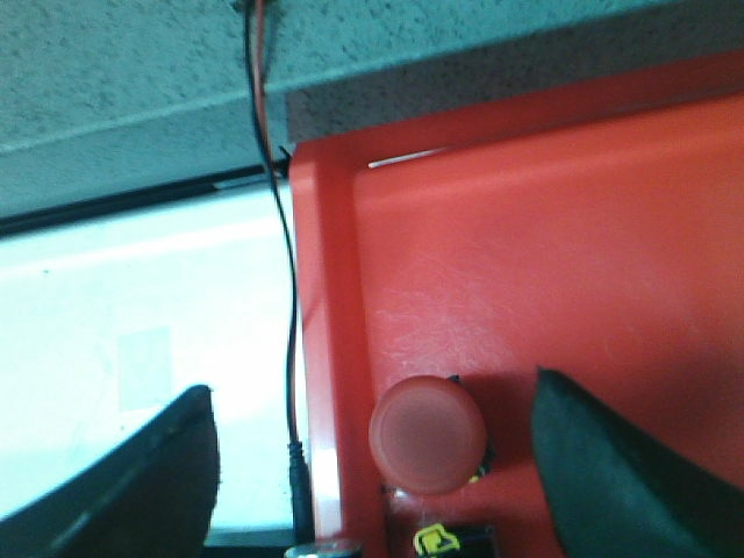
what's the side-to-side gap from the fingers to the red button @ column 426, row 433 Right 0.6 inches
Which way is the red tray @ column 558, row 244 from the gripper, left or right? Right
How far does the hand have to reach forward to get level with the red tray @ column 558, row 244? 6.0 inches
In the approach direction, what's the distance between the fingertips and the red button @ column 426, row 433? 2.3 inches
